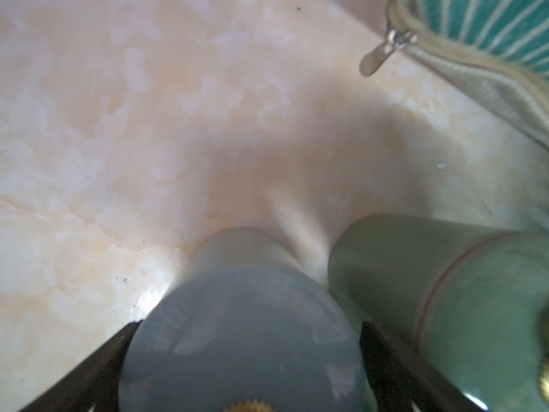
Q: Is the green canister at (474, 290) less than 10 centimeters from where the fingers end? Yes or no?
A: Yes.
